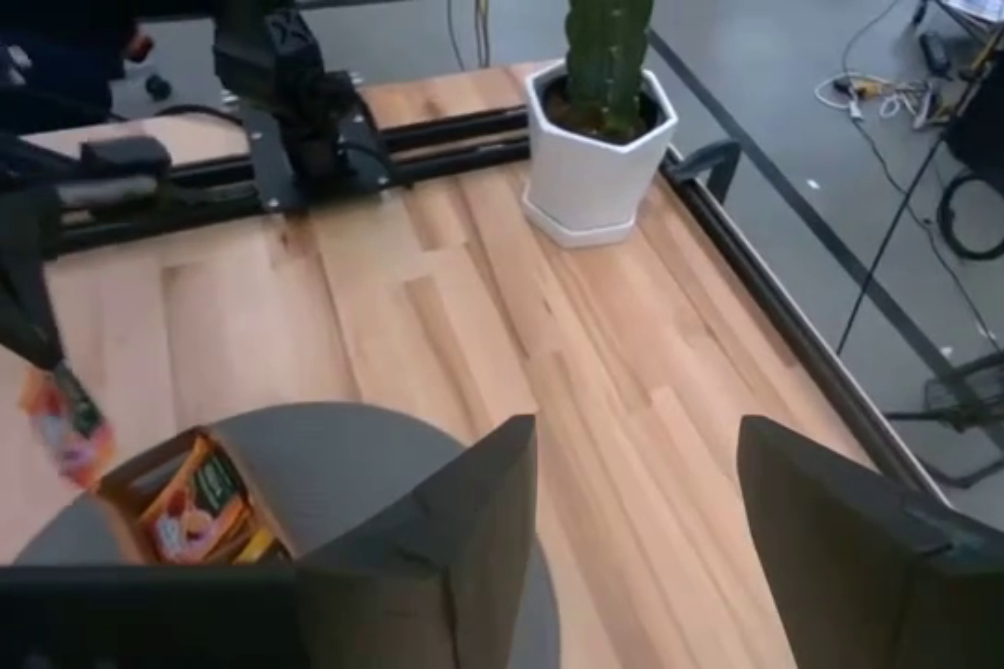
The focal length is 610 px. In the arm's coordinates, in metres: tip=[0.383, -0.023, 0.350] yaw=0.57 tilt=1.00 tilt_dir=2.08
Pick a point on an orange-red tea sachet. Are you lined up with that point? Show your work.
Orange-red tea sachet: at (66, 441)
Where the gripper would land if it went straight down: below the image
Offset right in the image ≈ -0.254 m
Offset up in the image ≈ 0.086 m
Image right, in the arm's axes = (cos(yaw), sin(yaw)) = (cos(0.57), sin(0.57)) = (0.842, 0.540)
Image up, in the arm's axes = (-sin(yaw), cos(yaw)) = (-0.540, 0.842)
Move = offset right · image right + offset up · image up = -0.254 · (0.842, 0.540) + 0.086 · (-0.540, 0.842) = (-0.260, -0.065) m
New position = tip + move = (0.383, -0.023) + (-0.260, -0.065) = (0.123, -0.088) m
Distance to move = √((-0.260)² + (-0.065)²) = 0.268 m
Lined up (within 0.02 m)? 0.268 ≥ 0.02, so no
